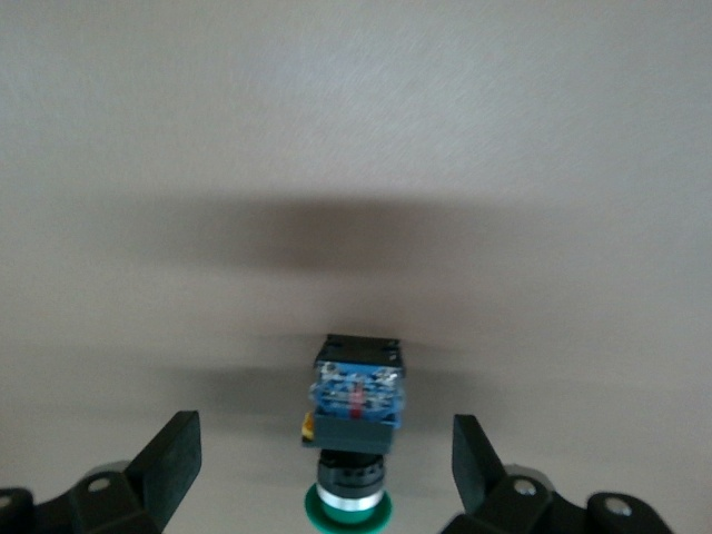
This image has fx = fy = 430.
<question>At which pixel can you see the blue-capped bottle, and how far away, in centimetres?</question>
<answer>no blue-capped bottle in this image</answer>
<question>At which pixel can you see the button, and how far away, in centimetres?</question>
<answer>356,415, 16.3 centimeters</answer>
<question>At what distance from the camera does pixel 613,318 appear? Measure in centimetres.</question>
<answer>18.1 centimeters</answer>
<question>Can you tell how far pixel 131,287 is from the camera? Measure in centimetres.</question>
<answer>18.6 centimeters</answer>
